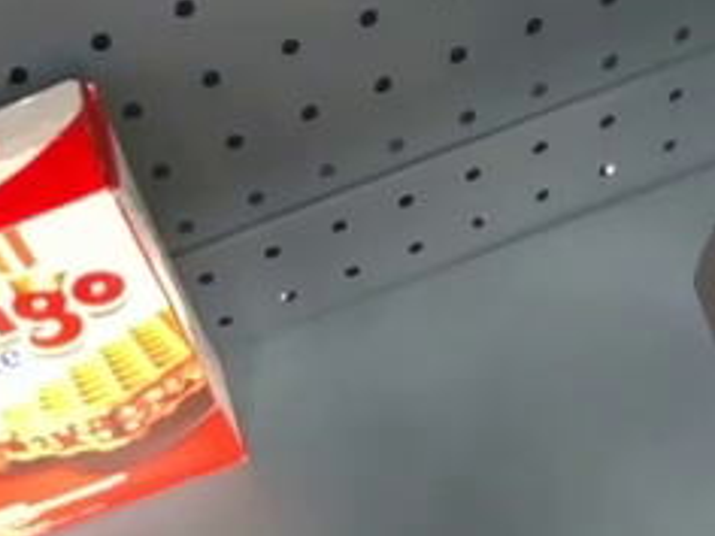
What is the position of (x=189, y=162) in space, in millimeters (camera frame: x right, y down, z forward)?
(-54, -34, 314)

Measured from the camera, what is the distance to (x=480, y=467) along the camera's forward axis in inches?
12.96

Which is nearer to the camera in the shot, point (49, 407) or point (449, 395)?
point (49, 407)

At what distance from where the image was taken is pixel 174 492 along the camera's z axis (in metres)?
0.339

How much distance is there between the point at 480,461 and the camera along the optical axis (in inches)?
13.03

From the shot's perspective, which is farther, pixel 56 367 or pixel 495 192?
pixel 495 192

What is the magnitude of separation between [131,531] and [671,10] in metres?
0.247

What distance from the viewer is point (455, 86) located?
328 millimetres

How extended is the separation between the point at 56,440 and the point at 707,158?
25.9 cm

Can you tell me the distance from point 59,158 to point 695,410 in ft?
0.707

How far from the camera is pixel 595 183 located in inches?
14.96

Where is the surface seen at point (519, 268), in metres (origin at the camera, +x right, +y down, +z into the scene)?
(0.059, 0.000, 0.381)

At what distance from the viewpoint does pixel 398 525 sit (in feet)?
1.049

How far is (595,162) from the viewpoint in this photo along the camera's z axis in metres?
0.373

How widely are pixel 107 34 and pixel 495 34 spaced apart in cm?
12.1

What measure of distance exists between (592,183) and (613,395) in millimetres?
83

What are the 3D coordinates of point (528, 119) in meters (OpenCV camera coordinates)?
(0.057, -0.050, 0.349)

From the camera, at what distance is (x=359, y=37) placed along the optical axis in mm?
303

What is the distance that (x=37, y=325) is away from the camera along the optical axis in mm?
268

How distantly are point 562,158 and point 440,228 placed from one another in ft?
0.160
